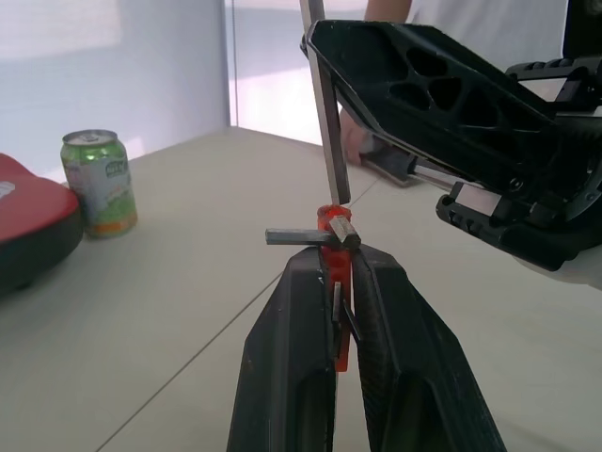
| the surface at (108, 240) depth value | 0.443 metres. |
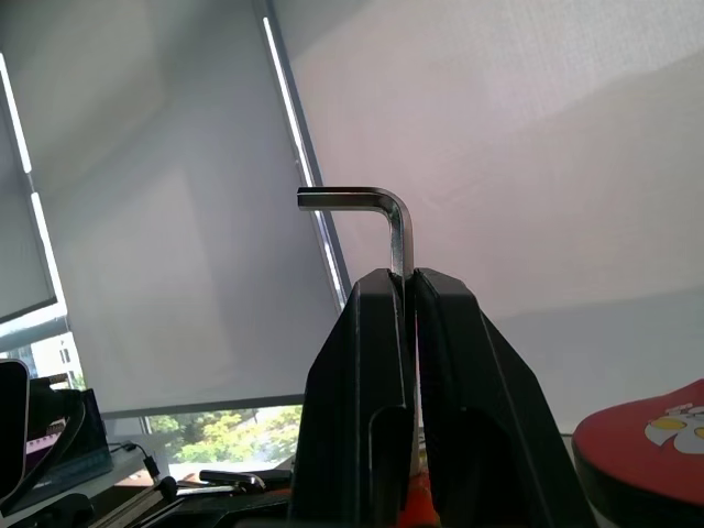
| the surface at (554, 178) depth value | 0.661 metres. |
